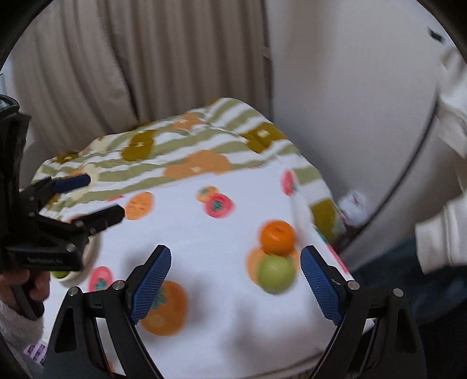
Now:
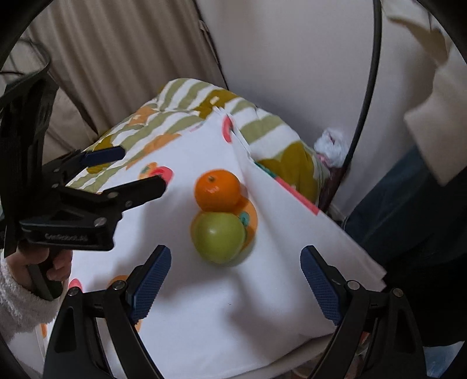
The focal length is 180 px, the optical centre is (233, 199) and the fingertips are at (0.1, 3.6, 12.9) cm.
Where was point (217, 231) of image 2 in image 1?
[277, 269]
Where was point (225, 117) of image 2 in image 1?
[287, 170]
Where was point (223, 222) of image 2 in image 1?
[282, 264]
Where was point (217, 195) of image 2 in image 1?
[280, 243]
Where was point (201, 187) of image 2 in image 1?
[268, 232]
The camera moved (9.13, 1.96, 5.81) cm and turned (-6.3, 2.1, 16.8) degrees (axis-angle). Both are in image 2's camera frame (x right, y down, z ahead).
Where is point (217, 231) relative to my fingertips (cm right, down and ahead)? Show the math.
Match in image 1: (277, 269)
Lens distortion: too large to triangulate
Depth by eye: about 17.1 cm
Right of the camera = (x - centre x) * depth / focal length = (217 - 233) * 17.1 / 180 = -1.5 cm
Down from the camera = (y - centre y) * depth / focal length = (231 - 199) * 17.1 / 180 = 3.0 cm
From the fingertips = (right, down, depth) - fingertips = (-1.5, 3.0, 17.1) - (0.1, 3.6, 12.9) = (-1.6, -0.6, 4.2) cm
Between the fingers? no
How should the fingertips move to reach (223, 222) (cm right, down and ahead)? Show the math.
Match in image 1: (282, 264)
Lens distortion: too large to triangulate
Depth by eye: about 17.5 cm
Right of the camera = (x - centre x) * depth / focal length = (223 - 233) * 17.5 / 180 = -1.0 cm
Down from the camera = (y - centre y) * depth / focal length = (222 - 199) * 17.5 / 180 = 2.2 cm
From the fingertips = (right, down, depth) - fingertips = (-1.0, 2.2, 17.5) - (0.1, 3.6, 12.9) = (-1.1, -1.4, 4.6) cm
Between the fingers? no
